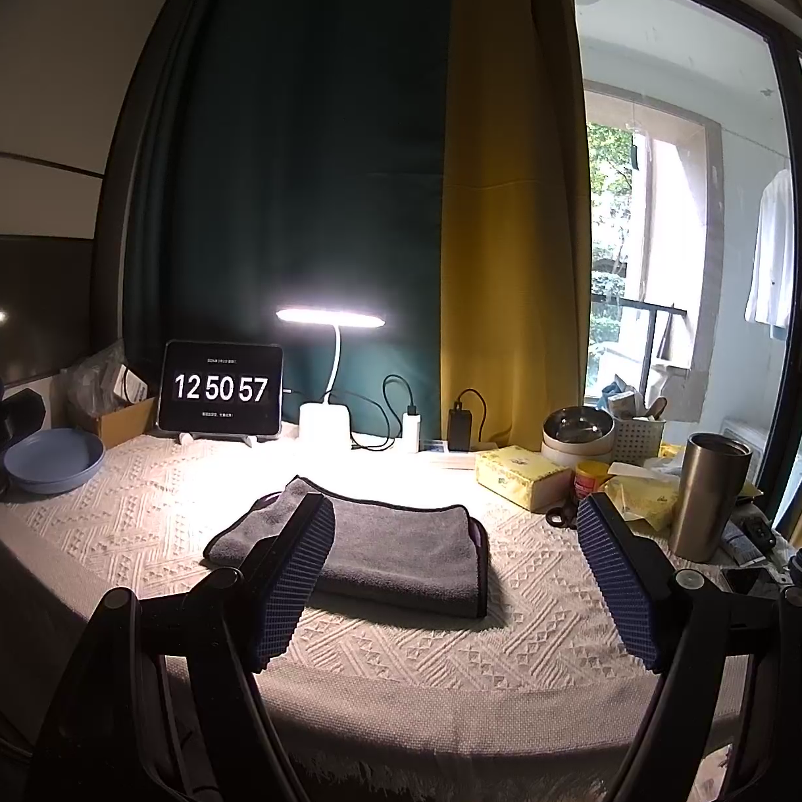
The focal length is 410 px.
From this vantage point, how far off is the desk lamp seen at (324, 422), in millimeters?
The desk lamp seen at (324, 422) sits about 701 mm away.
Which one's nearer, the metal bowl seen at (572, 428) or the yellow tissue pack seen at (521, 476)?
The yellow tissue pack is nearer.
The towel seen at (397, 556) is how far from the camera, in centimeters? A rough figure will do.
Its depth is about 42 cm.
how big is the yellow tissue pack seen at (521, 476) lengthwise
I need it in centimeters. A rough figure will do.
I'd put the yellow tissue pack seen at (521, 476) at 15 cm.
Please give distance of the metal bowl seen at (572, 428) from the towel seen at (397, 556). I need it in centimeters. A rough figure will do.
The distance is about 38 cm.
